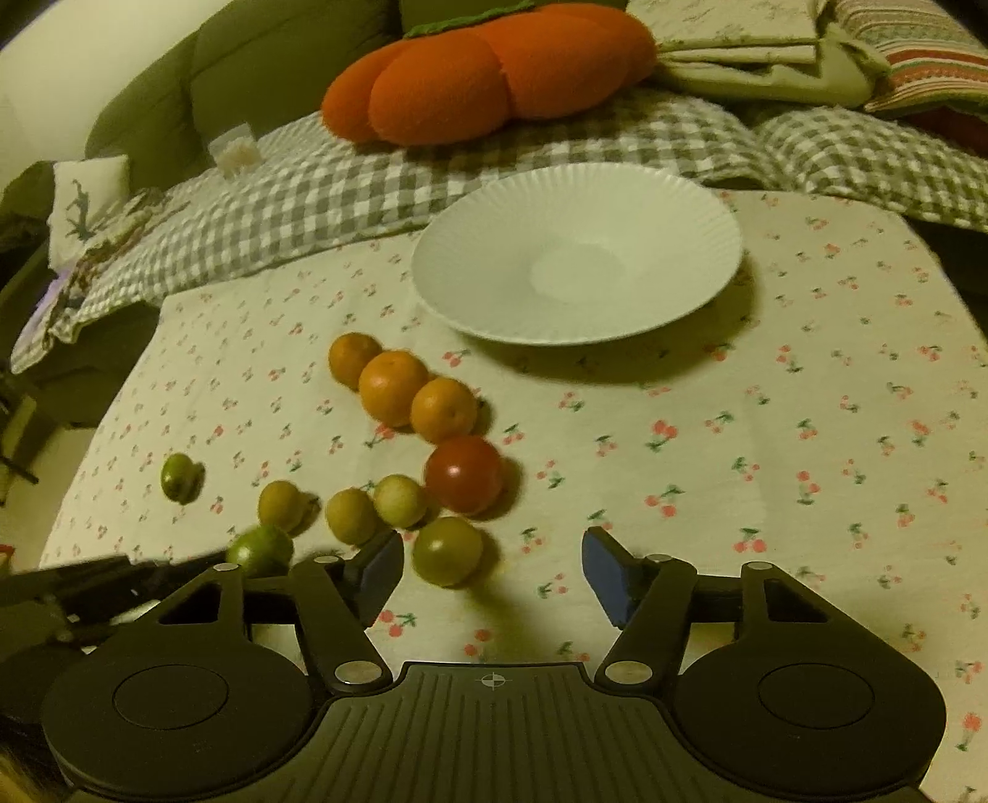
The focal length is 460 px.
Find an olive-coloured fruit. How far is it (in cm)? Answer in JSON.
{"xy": [447, 550], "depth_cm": 18.7}
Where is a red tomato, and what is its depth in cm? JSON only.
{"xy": [464, 472], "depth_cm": 20.3}
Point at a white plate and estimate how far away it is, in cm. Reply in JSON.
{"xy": [567, 255], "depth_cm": 31.1}
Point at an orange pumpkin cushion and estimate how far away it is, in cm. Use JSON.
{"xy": [447, 88], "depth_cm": 30.2}
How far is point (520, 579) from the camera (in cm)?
19.1
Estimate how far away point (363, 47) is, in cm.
64.4
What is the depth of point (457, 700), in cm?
5.2
